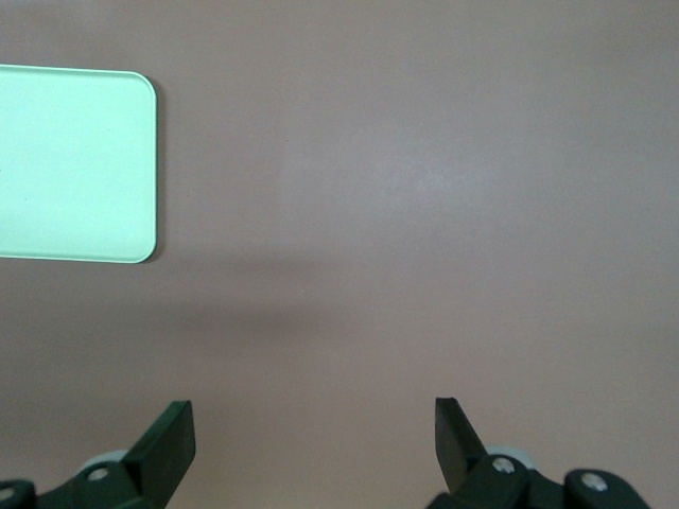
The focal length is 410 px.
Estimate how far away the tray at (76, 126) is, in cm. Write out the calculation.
Real span ≈ 26.5 cm
Edges: (77, 69), (77, 259)
Apparent span = 259 − 69 = 190 px
Depth = focal length × real span / apparent span = 410 × 26.5 / 190 = 57.2 cm
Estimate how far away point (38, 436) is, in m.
0.622
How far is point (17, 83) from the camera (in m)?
0.564
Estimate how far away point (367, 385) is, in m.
0.610
